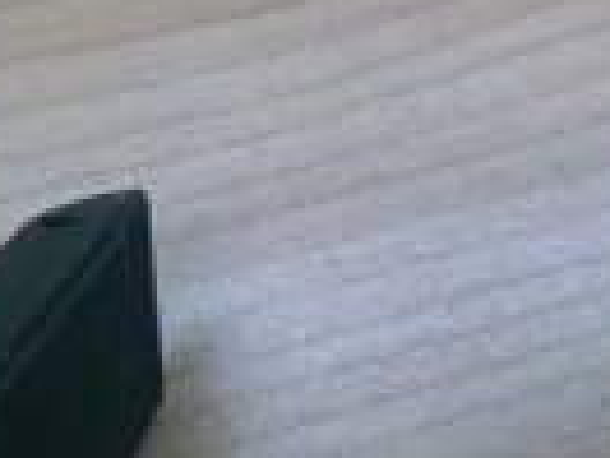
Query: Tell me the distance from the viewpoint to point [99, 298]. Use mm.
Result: 80 millimetres
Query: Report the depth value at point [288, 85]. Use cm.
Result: 12.8 centimetres
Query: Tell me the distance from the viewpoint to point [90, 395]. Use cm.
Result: 7.9 centimetres
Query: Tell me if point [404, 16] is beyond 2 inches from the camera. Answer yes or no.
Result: yes
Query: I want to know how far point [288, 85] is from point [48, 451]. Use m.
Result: 0.067 metres
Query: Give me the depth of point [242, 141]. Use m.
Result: 0.125 metres
